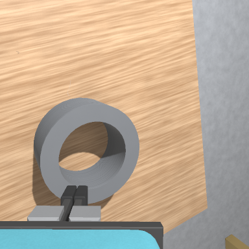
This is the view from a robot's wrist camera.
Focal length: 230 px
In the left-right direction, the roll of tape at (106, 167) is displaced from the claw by 0.8 inches right.
